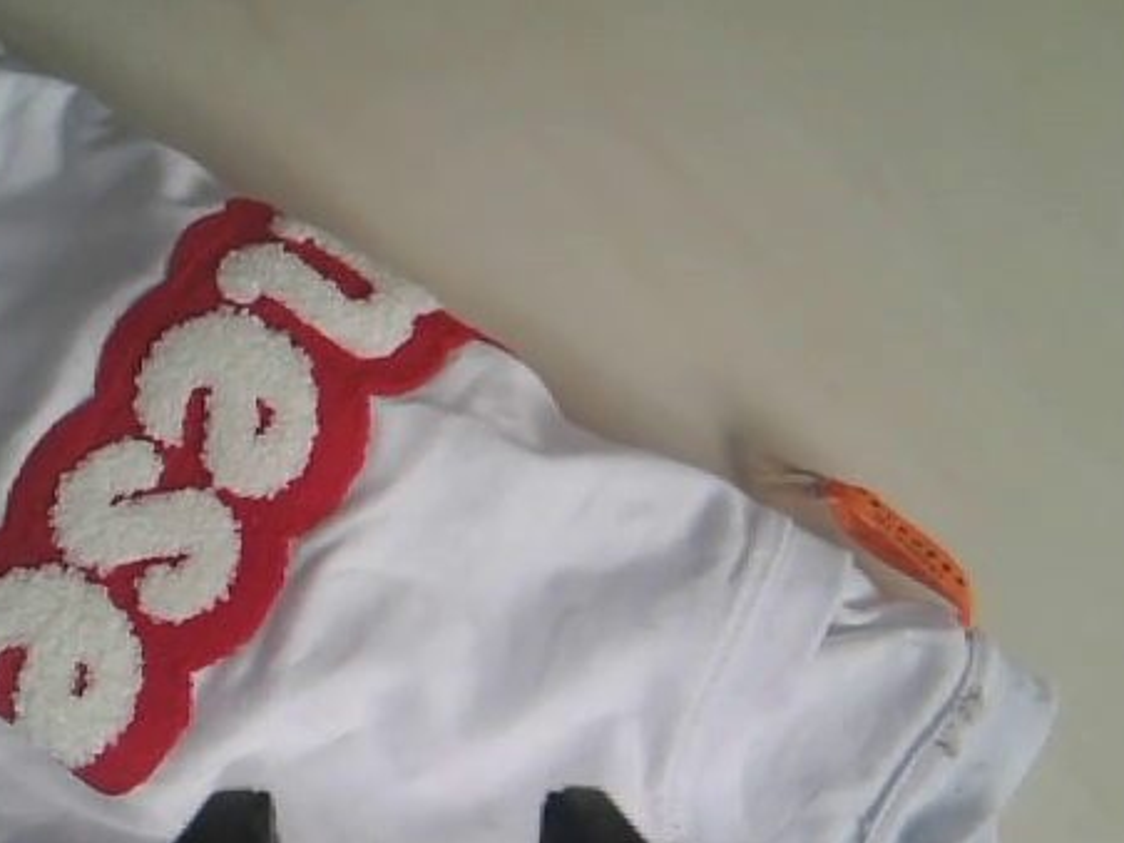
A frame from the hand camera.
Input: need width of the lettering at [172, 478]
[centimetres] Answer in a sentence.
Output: The lettering at [172, 478] measures 6.2 centimetres across.
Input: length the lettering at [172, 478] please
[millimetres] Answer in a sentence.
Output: The estimated length of the lettering at [172, 478] is 130 millimetres.
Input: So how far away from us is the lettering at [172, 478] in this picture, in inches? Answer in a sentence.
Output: The estimated depth of the lettering at [172, 478] from the camera is 10.9 inches.
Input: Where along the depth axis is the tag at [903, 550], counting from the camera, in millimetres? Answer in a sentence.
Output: The distance from the camera to the tag at [903, 550] is 313 millimetres.
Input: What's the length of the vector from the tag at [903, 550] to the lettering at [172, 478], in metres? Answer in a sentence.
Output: The vector from the tag at [903, 550] to the lettering at [172, 478] has a length of 0.183 metres.
